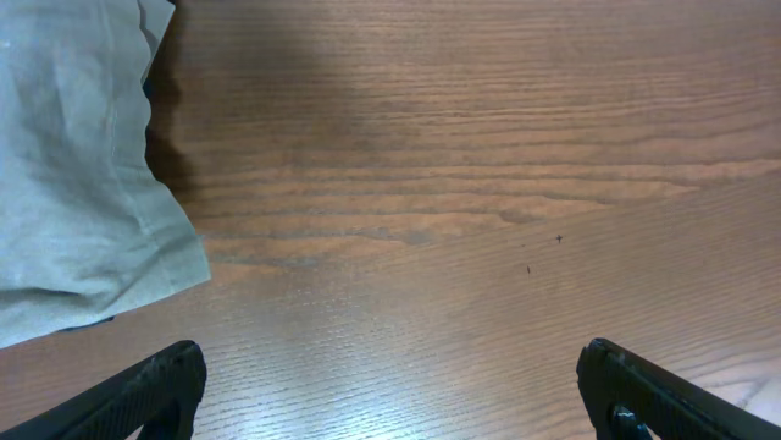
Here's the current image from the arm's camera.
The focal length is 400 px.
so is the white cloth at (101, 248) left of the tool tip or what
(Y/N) Y.
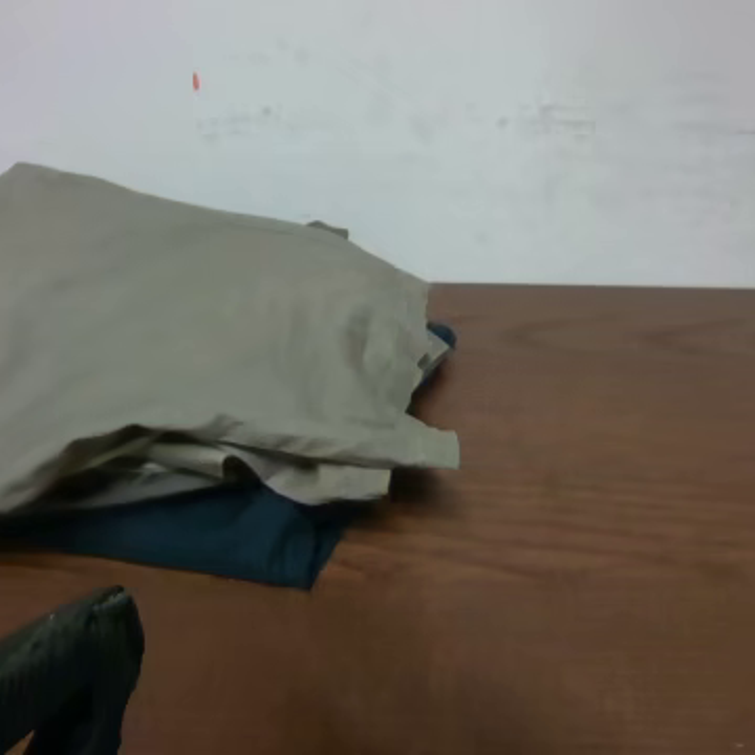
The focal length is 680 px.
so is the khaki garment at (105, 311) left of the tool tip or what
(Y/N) Y.
